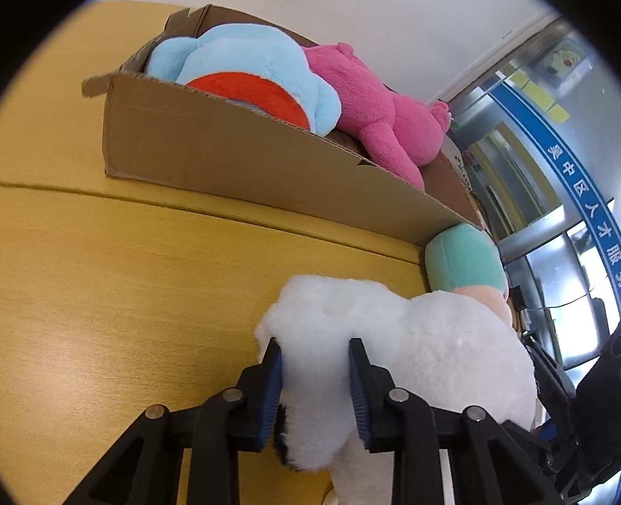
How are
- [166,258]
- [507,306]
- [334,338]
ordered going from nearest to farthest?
[334,338], [166,258], [507,306]

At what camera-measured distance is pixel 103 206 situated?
0.467 ft

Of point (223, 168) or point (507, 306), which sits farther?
point (507, 306)

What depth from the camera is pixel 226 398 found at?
6.9 centimetres

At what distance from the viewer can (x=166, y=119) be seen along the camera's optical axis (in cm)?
12.3

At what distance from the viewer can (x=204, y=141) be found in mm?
146

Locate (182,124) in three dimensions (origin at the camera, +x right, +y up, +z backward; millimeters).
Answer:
(-76, 78, -130)

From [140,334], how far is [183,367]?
1.28 inches

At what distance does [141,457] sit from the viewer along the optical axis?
0.04 metres

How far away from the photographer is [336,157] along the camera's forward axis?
0.576 feet

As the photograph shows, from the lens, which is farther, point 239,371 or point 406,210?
point 406,210

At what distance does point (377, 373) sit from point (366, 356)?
11 mm

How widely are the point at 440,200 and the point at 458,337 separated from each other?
0.35m

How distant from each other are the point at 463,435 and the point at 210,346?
14.3 cm

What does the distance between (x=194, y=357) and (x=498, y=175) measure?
1048 millimetres

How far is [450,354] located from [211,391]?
5.29 inches

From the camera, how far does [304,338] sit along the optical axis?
116 mm

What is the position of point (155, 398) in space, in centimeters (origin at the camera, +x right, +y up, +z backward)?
(-8.8, -8.0, -11.2)

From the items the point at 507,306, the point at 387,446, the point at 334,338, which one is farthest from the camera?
the point at 507,306

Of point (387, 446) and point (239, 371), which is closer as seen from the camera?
point (387, 446)

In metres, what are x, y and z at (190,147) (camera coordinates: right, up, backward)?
(-0.078, 0.070, -0.148)

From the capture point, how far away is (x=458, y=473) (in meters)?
0.04

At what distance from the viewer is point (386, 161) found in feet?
1.11
